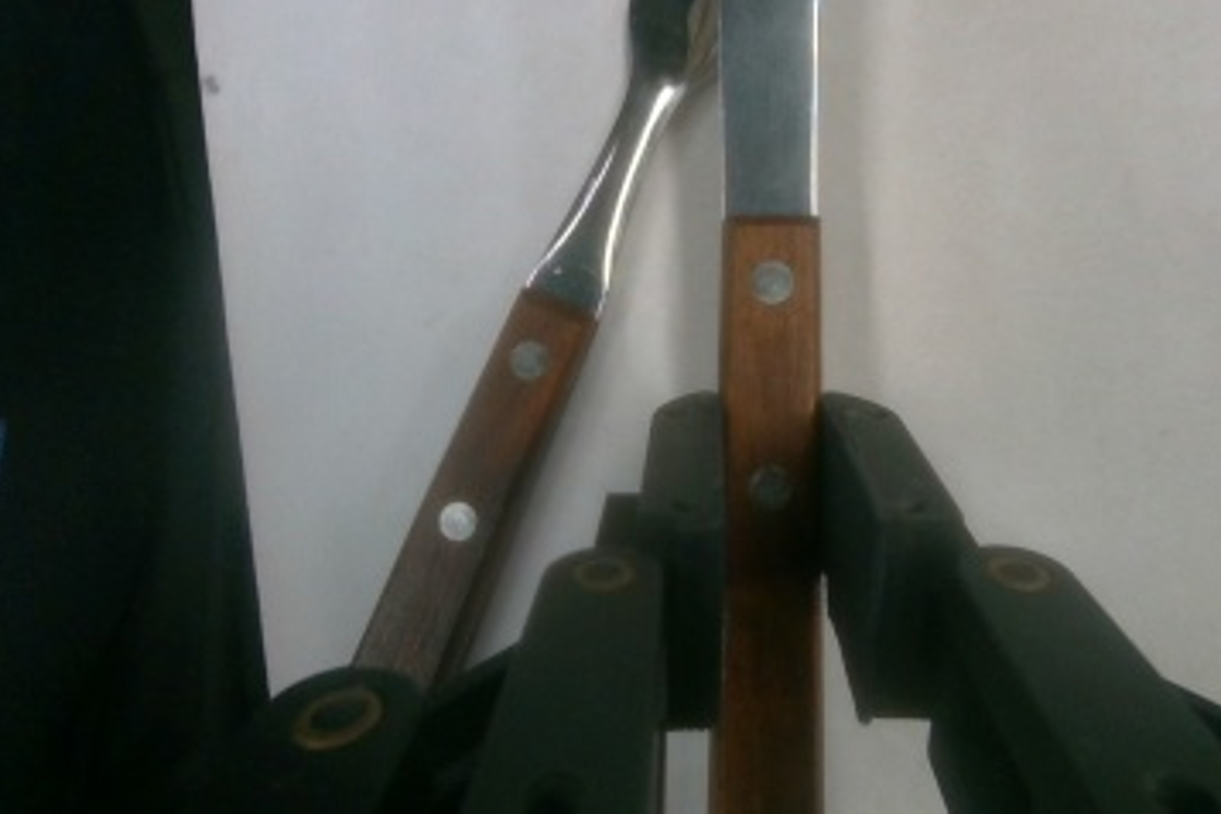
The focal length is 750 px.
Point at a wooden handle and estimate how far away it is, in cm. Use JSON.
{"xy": [418, 634], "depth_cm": 10.2}
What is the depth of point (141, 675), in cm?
12.2
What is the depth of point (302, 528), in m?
0.122
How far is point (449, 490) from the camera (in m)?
0.117
